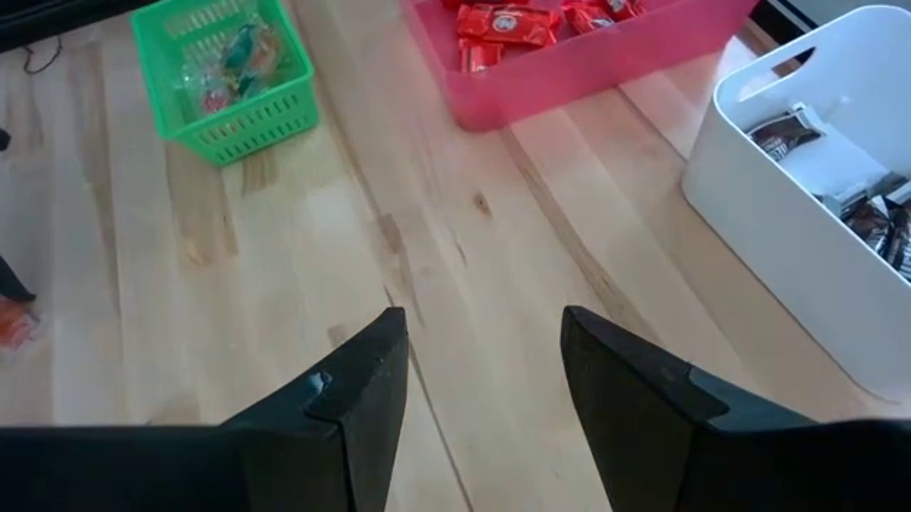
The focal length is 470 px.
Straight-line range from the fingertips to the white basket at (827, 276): 21.5 cm.
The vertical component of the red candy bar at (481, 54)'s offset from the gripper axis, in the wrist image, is 7.4 cm up.
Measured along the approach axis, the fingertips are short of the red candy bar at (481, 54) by 30.9 cm.
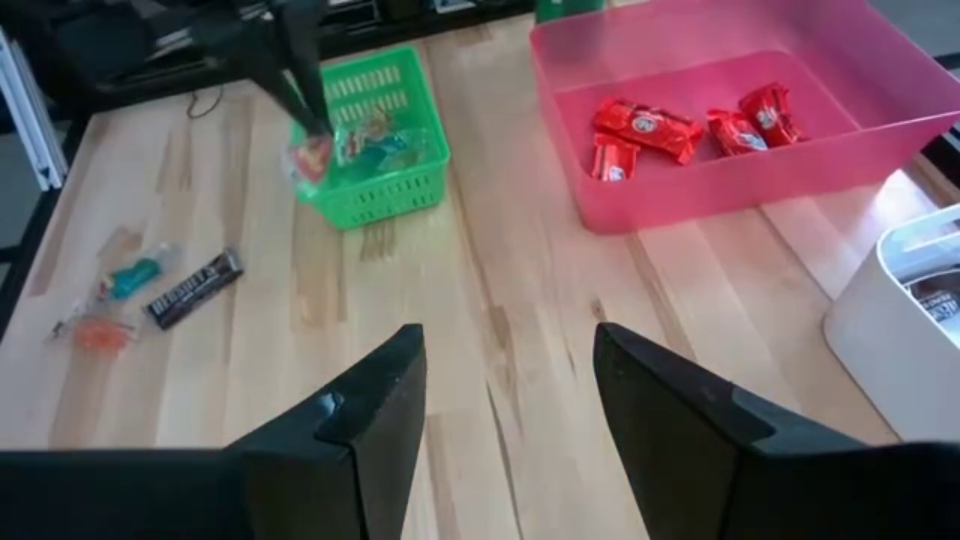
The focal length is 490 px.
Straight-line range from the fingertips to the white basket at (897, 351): 24.1 cm.
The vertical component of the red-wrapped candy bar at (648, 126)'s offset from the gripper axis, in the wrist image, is 2.4 cm up.
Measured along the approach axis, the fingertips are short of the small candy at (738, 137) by 28.8 cm.
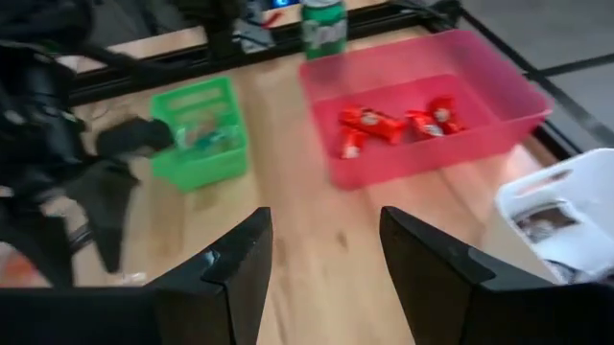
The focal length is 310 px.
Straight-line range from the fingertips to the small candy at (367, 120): 32.5 cm.
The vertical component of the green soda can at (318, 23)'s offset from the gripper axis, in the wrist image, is 9.4 cm up.
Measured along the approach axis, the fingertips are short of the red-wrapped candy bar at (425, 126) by 29.7 cm.
